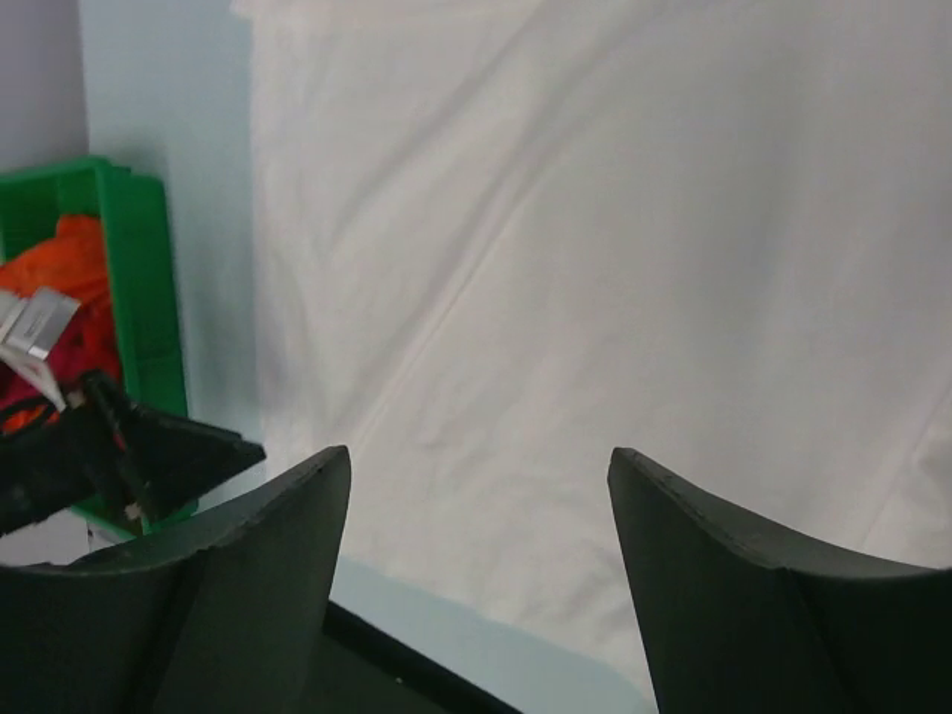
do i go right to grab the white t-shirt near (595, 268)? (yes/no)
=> yes
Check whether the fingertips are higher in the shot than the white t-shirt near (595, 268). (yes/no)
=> no
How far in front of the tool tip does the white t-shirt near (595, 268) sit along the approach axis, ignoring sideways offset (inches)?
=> 6.9 inches
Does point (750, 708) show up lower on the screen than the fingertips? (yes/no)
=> yes
